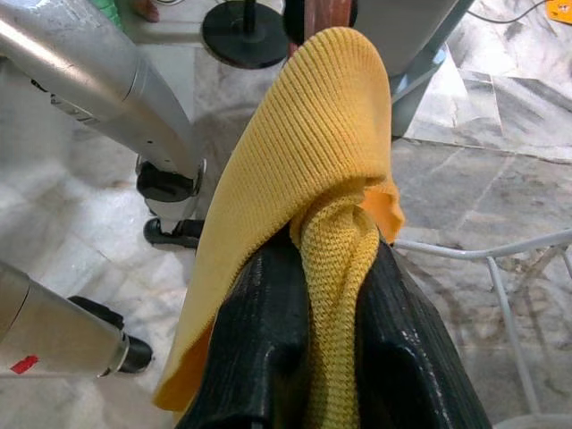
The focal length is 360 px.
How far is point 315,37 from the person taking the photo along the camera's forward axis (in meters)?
0.08

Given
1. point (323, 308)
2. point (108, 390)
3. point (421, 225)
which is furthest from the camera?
point (421, 225)

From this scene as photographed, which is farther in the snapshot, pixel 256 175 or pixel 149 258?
pixel 149 258

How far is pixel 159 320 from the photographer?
792 mm

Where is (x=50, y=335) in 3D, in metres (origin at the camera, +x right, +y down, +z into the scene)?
(-0.235, 0.124, 0.362)

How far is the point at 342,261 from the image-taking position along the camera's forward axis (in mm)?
64

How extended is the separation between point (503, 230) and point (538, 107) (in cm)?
56.6

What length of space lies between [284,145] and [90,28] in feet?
1.12

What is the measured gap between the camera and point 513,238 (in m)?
1.04

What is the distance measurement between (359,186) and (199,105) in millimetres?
1039

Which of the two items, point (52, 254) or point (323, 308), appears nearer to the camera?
point (323, 308)

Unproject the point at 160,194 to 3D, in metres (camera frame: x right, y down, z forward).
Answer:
(-0.196, -0.027, 0.568)

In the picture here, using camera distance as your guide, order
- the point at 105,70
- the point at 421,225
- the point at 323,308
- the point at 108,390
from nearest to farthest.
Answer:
1. the point at 323,308
2. the point at 105,70
3. the point at 108,390
4. the point at 421,225

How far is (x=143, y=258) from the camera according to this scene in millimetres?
844

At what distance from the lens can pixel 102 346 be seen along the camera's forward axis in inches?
18.44

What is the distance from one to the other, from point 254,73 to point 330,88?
1.12 metres

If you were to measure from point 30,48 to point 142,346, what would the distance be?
1.852 ft

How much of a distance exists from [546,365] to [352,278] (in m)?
1.11

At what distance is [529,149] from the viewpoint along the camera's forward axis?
3.916 ft

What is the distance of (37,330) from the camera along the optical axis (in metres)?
0.34

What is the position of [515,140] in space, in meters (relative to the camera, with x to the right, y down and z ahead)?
(0.764, -0.236, 1.200)

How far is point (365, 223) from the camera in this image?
0.07m

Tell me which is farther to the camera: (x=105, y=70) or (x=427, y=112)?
(x=427, y=112)
